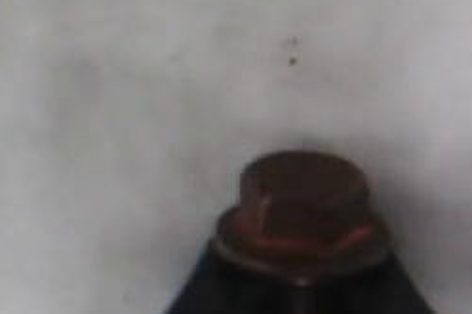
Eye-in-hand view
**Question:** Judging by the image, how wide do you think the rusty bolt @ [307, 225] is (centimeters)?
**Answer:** around 2 cm

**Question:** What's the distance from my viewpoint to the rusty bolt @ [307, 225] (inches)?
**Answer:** around 4 in

